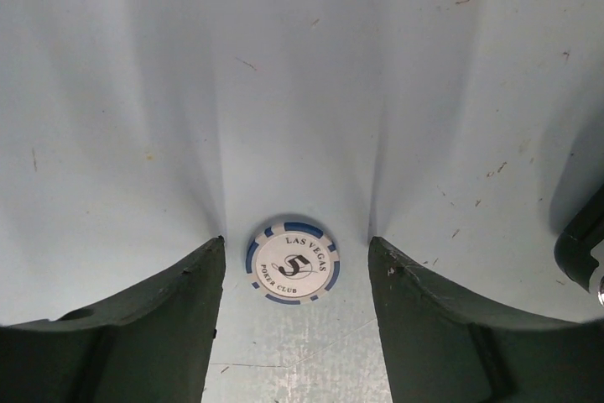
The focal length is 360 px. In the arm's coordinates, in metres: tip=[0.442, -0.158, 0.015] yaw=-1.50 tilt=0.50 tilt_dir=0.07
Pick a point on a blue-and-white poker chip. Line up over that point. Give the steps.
Blue-and-white poker chip: pixel (292, 252)
Going straight down, the gripper lands at: (294, 247)
Offset right in the picture ≈ 0.000 m
Offset up in the picture ≈ -0.003 m
Picture right, in the arm's axes = (cos(yaw), sin(yaw)) = (cos(-1.50), sin(-1.50)) = (0.071, -0.997)
Picture up, in the arm's axes = (-sin(yaw), cos(yaw)) = (0.997, 0.071)
Move = offset right × picture right + offset up × picture up = 0.000 × (0.071, -0.997) + (-0.003) × (0.997, 0.071) = (-0.003, 0.000) m
New position = tip + move = (0.442, -0.158) + (-0.003, 0.000) = (0.439, -0.158) m
Distance to move = √((-0.003)² + 0.000²) = 0.003 m
Lined up before the move (within 0.02 m)? 0.003 < 0.02, so yes
